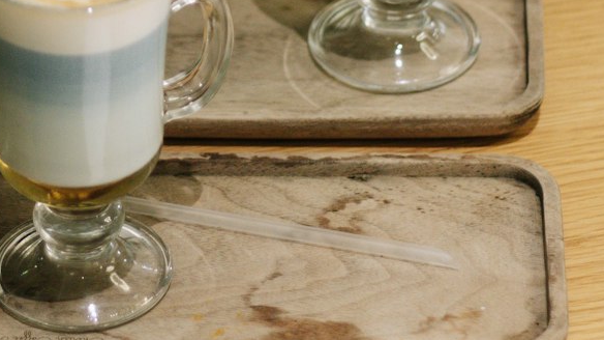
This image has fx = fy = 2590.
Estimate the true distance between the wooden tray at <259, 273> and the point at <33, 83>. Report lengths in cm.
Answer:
12.2 centimeters
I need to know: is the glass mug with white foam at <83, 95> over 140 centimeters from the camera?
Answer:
no
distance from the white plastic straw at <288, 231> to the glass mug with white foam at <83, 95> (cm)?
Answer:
11.8 centimeters
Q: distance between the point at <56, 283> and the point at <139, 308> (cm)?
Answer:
3.4 centimeters
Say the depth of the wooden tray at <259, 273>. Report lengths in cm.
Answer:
95.0 centimeters
